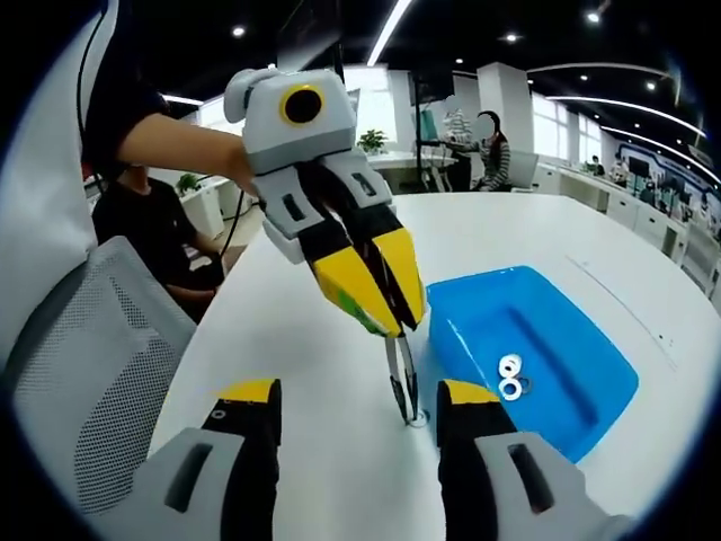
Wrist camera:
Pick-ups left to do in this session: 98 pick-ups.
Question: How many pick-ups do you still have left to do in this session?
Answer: I still have 98 pick-ups left to do in this session.

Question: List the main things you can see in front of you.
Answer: Table, plastic bin, metal rings, another gripper, tweezers, chairs, people, plants

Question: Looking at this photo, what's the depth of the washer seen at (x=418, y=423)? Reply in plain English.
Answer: Along the camera's viewing axis, the washer seen at (x=418, y=423) is 13.9 centimetres out.

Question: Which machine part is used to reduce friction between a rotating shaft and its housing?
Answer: A bearing

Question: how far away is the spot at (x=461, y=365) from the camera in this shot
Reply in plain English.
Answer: The spot at (x=461, y=365) lies at roughly 14.3 centimetres from the camera.

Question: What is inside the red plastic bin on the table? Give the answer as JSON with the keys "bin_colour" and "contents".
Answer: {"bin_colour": "blue, not red", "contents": "a few small flat rings"}

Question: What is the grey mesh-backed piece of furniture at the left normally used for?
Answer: It is normally used for sitting on.

